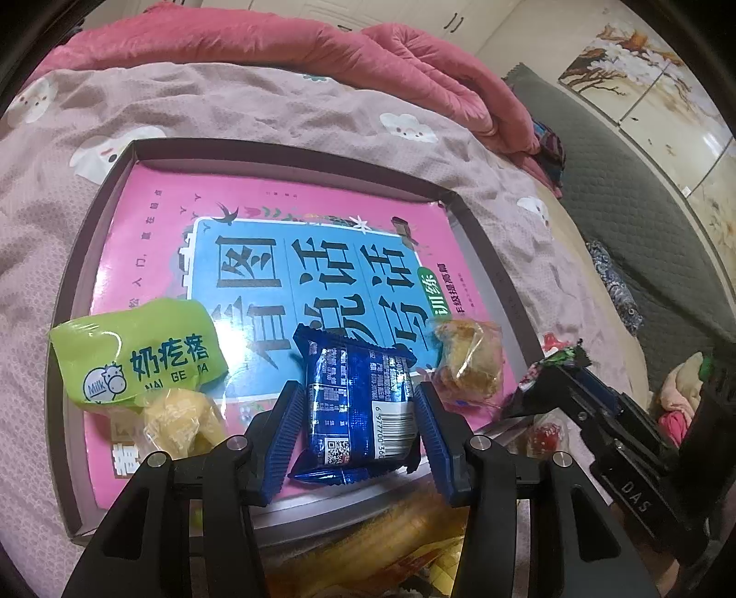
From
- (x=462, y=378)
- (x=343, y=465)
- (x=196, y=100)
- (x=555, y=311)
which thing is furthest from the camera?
(x=555, y=311)

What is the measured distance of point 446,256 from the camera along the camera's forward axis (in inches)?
9.61

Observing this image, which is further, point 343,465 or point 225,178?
point 225,178

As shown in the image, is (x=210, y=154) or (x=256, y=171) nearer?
(x=210, y=154)

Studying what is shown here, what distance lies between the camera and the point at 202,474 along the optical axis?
0.063m

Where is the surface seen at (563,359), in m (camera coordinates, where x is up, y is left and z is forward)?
(-0.027, -0.123, 0.141)

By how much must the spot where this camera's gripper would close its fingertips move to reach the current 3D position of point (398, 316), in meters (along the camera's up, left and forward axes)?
(0.034, -0.024, 0.055)

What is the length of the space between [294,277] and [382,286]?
0.062 m

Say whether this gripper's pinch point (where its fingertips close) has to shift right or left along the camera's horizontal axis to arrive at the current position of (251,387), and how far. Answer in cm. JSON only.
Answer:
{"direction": "left", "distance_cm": 5.2}

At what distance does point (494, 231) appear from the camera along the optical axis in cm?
29.1

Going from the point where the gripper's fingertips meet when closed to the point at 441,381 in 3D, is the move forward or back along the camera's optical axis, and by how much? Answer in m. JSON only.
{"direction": "forward", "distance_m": 0.036}

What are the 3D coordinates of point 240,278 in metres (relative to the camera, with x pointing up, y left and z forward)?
(0.021, 0.068, 0.148)

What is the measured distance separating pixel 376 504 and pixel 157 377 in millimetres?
102

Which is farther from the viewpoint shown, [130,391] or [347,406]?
[347,406]

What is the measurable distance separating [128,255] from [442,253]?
241 mm

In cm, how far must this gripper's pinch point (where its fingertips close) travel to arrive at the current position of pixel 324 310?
5.4

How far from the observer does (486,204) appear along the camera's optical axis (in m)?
0.323

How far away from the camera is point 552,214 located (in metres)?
0.759

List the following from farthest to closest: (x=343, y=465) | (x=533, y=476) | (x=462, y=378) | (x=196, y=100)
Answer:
(x=196, y=100), (x=462, y=378), (x=343, y=465), (x=533, y=476)

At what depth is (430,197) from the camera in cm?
26.4

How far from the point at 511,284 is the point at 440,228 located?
86mm

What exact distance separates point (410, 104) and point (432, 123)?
2.11 inches

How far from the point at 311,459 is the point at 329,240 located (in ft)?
0.462

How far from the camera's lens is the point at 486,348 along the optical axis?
0.164 m

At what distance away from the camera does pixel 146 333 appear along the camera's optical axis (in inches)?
3.40

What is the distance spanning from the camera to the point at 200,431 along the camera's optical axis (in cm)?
8.1

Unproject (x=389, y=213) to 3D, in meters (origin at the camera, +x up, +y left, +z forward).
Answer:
(0.090, -0.024, 0.240)
